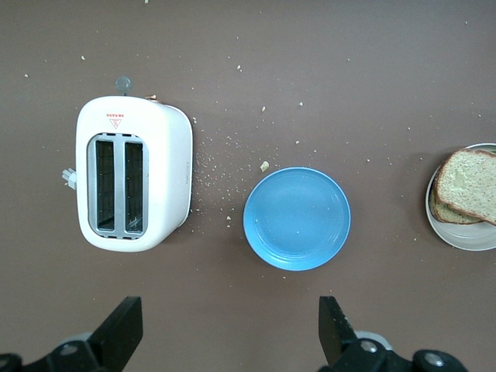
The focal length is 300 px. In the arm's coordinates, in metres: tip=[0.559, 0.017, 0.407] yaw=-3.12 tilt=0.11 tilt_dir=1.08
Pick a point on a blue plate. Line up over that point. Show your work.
Blue plate: pixel (297, 217)
Spot straight below the gripper: (256, 184)
Gap right in the image ≈ 0.077 m
Gap up in the image ≈ -0.068 m
Image right, in the arm's axes = (cos(yaw), sin(yaw)) = (cos(-3.12), sin(-3.12)) = (-1.000, -0.022)
Image up, in the arm's axes = (-sin(yaw), cos(yaw)) = (0.022, -1.000)
Move = gap right × image right + gap up × image up = 0.077 × (-1.000, -0.022) + (-0.068) × (0.022, -1.000) = (-0.078, 0.066) m
Goal = tip + move = (0.559, 0.017) + (-0.078, 0.066) = (0.481, 0.083) m
Length of the move = √((-0.078)² + 0.066²) = 0.102 m
Lined up before moving (within 0.02 m)? 0.102 ≥ 0.02, so no
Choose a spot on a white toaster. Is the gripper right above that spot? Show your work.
White toaster: pixel (132, 180)
Spot straight below the gripper: (256, 184)
Gap right in the image ≈ -0.178 m
Gap up in the image ≈ 0.028 m
Image right, in the arm's axes = (cos(yaw), sin(yaw)) = (cos(-3.12), sin(-3.12)) = (-1.000, -0.022)
Image up, in the arm's axes = (-sin(yaw), cos(yaw)) = (0.022, -1.000)
Move = gap right × image right + gap up × image up = -0.178 × (-1.000, -0.022) + 0.028 × (0.022, -1.000) = (0.179, -0.024) m
Goal = tip + move = (0.559, 0.017) + (0.179, -0.024) = (0.738, -0.007) m
Length of the move = √(0.179² + (-0.024)²) = 0.181 m
Lined up (within 0.02 m)? 0.181 ≥ 0.02, so no
